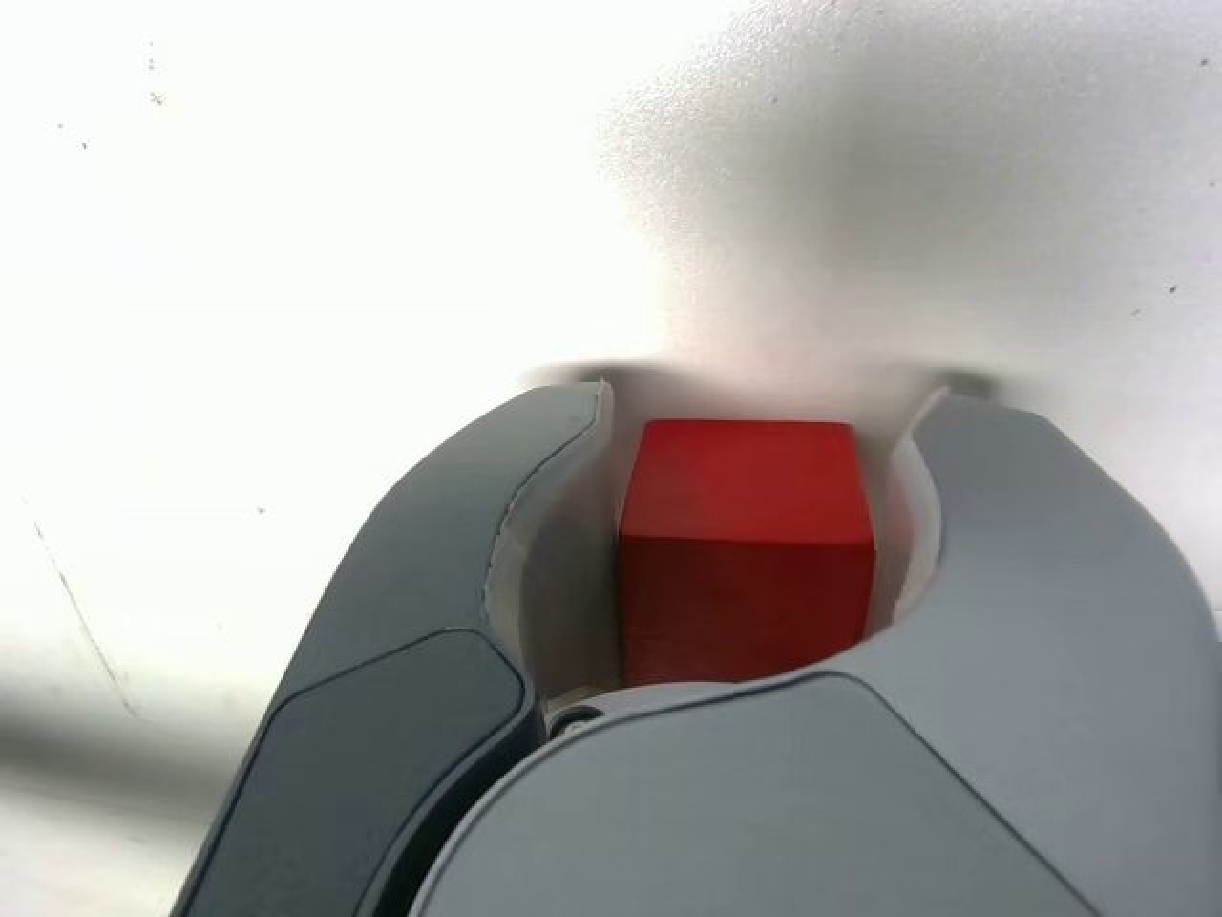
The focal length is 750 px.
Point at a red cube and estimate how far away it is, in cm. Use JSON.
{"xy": [743, 543], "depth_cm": 11.3}
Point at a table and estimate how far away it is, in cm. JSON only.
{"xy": [287, 249], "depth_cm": 14.5}
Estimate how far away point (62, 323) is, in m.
0.163
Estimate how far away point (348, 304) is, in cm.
14.9
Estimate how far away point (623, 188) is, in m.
0.129
